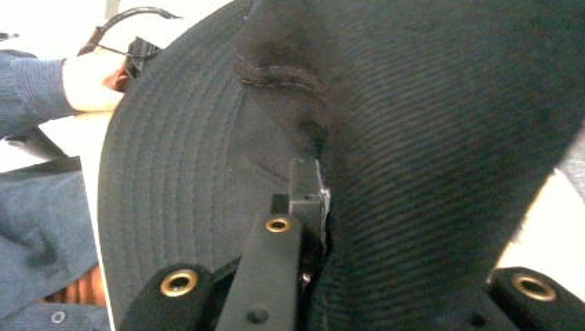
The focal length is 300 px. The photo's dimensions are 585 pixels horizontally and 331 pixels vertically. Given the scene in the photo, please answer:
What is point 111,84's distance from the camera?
1.198ft

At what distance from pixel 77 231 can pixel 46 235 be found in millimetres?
36

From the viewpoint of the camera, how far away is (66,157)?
0.54m

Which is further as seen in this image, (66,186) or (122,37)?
(66,186)

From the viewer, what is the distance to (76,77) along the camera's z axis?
35.2cm

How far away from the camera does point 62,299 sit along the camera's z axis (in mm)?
362

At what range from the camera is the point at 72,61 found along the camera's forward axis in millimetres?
358

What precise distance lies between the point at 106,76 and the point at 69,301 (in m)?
0.28

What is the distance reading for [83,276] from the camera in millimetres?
381

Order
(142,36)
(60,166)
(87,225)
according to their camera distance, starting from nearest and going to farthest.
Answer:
(142,36) < (87,225) < (60,166)

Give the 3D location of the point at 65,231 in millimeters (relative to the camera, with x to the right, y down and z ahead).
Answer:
(-299, 87, 392)

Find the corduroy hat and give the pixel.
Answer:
(427, 124)

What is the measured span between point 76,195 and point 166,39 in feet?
0.86

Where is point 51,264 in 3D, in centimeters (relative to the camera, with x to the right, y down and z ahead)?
(-29.5, 12.2, 36.6)

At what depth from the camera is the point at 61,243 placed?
38.6 centimetres

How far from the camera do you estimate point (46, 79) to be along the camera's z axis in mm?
341

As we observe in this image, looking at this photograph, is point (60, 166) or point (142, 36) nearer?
point (142, 36)

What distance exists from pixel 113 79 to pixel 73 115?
7.8 centimetres
